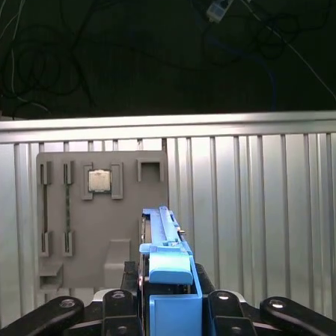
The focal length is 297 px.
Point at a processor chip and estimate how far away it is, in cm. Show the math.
Position in the image: (101, 179)
Endpoints: (99, 169), (99, 192)
Size in pixels = 192 - 169 = 23 px
Real size ≈ 3.6 cm
Depth = focal length × real size / size in pixels = 297 × 3.6 / 23 = 46.5 cm
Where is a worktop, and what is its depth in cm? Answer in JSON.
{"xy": [267, 215], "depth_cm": 49.4}
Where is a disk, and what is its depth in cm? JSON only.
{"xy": [162, 235], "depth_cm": 16.8}
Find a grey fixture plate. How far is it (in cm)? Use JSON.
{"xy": [73, 230], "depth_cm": 46.8}
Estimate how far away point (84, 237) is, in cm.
47.0
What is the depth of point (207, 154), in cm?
48.9
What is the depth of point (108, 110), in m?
1.32
